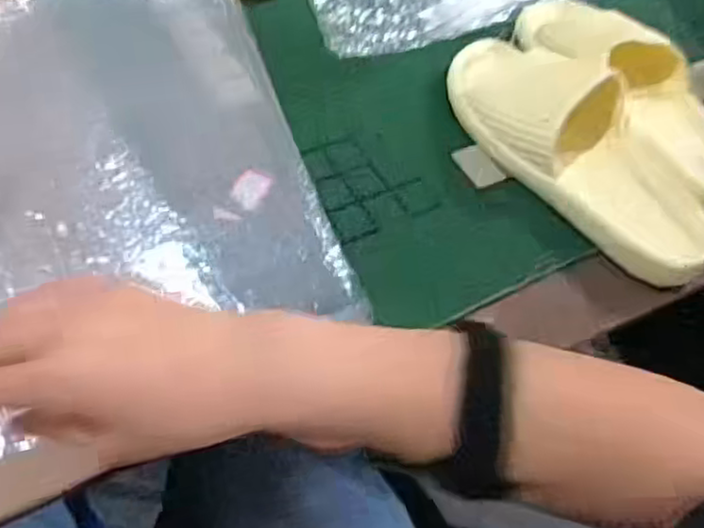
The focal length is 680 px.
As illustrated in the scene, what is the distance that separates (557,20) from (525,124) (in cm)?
16.7

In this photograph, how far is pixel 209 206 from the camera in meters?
0.477

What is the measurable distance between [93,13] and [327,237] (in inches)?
11.60

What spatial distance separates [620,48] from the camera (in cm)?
56.8

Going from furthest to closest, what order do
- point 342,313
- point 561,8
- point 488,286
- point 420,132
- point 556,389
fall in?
1. point 561,8
2. point 420,132
3. point 488,286
4. point 342,313
5. point 556,389

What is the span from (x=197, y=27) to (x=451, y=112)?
0.230 metres

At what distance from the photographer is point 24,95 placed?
0.514 metres

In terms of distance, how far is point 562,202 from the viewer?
1.762ft

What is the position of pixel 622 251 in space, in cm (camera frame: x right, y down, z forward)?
(19.8, -1.0, 52.4)

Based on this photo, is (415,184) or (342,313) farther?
(415,184)

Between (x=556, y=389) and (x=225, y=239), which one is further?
(x=225, y=239)

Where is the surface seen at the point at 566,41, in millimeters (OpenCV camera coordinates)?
(181, -191, 597)

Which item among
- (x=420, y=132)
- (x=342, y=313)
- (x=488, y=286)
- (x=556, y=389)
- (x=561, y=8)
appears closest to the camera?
(x=556, y=389)

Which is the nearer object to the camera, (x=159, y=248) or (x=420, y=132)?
(x=159, y=248)

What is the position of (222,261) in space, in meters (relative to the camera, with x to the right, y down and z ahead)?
(-0.089, -0.002, 0.455)

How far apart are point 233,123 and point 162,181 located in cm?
7.7

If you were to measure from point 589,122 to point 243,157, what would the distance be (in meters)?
0.267

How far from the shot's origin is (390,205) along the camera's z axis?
20.11 inches

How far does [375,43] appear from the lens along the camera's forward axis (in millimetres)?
585

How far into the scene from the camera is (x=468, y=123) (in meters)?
0.566

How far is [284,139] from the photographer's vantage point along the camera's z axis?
0.517 meters

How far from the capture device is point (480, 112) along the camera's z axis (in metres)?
0.553

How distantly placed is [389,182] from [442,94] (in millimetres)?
117
